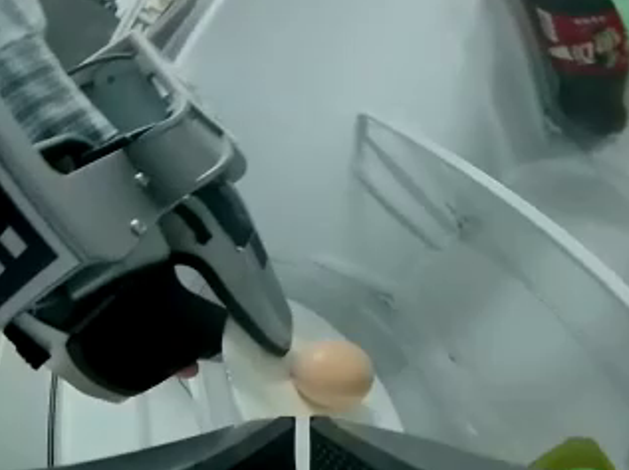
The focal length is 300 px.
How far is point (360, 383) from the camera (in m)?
0.164
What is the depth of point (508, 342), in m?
0.349
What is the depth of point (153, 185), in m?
0.101
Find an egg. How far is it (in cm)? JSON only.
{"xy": [330, 375], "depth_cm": 15.9}
